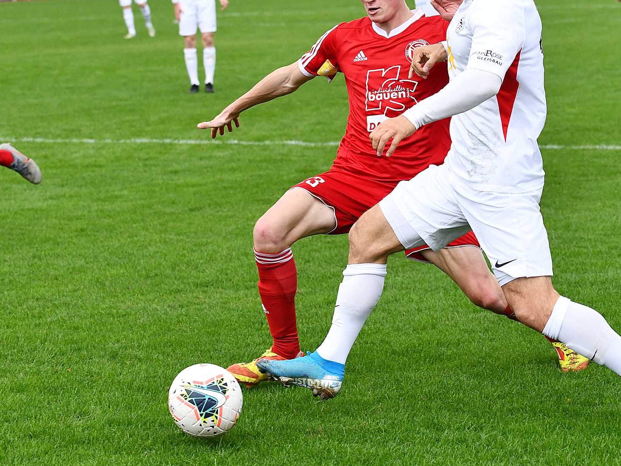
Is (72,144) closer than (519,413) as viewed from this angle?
No

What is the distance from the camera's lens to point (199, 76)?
3074 centimetres

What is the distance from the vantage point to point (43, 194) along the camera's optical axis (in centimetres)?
1688

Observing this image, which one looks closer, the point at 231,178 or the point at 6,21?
the point at 231,178

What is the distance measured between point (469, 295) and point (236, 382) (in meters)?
1.39

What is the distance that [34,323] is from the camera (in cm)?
1051

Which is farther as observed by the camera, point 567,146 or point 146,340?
point 567,146

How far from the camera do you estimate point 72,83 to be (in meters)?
29.8

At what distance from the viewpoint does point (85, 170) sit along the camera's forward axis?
1861 centimetres

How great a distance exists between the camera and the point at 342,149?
927 centimetres

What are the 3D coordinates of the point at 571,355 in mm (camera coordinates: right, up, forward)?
(1193, -559, 9131)

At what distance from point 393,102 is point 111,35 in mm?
35170

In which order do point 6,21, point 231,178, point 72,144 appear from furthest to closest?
1. point 6,21
2. point 72,144
3. point 231,178

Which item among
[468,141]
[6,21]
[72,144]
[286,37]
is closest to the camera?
[468,141]

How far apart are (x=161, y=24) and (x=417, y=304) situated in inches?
1489

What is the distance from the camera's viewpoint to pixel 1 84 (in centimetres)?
2999

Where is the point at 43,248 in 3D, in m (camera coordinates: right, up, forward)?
(-1.83, -0.11, 13.55)

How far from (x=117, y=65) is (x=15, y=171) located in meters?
15.7

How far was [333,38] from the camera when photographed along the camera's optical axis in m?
9.22

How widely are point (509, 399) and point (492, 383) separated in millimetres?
378

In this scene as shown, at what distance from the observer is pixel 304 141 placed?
67.8ft

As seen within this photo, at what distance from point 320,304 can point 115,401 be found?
9.24 feet

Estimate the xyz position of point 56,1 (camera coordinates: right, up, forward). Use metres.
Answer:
(-8.27, 7.53, 64.35)
